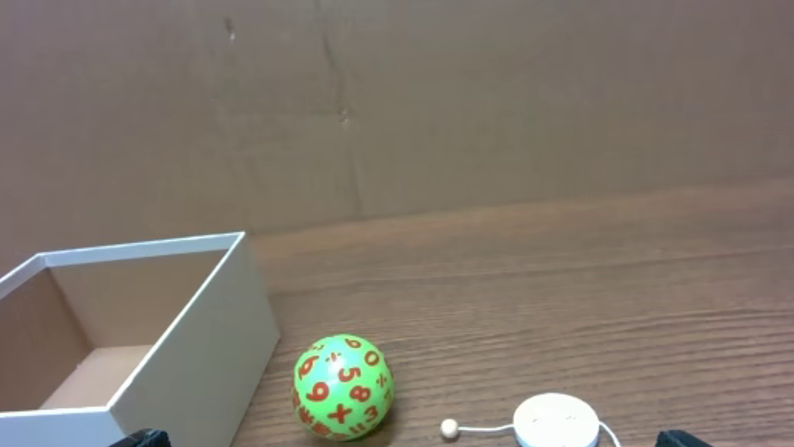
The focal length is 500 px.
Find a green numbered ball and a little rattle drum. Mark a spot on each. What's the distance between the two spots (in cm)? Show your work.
Green numbered ball: at (341, 381), depth ≈ 29.6 cm
Little rattle drum: at (554, 424), depth ≈ 30.4 cm
Gap across the image ≈ 13.2 cm
Depth gap = 30.4 - 29.6 = 0.8 cm
Distance = sqrt(gap across the image^2 + depth gap^2) = sqrt(13.2^2 + 0.8^2) = 13.2 cm
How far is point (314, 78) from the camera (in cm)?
54.7
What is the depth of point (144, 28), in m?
0.53
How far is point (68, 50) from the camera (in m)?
0.54
